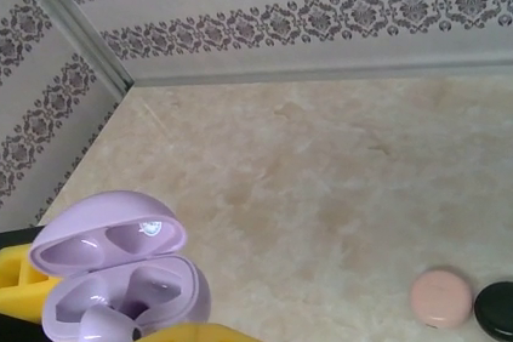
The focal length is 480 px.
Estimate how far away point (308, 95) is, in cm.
65.7
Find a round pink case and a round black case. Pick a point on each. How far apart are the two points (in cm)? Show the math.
Round pink case: at (442, 297), depth ≈ 39.4 cm
Round black case: at (512, 312), depth ≈ 36.2 cm
Offset in the image plane ≈ 3.8 cm
Depth offset = 39.4 − 36.2 = 3.2 cm
Straight-line distance = √(offset in the image plane² + depth offset²) = √(3.8² + 3.2²) = 5.0 cm
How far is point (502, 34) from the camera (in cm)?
52.5
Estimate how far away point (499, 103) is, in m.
0.50
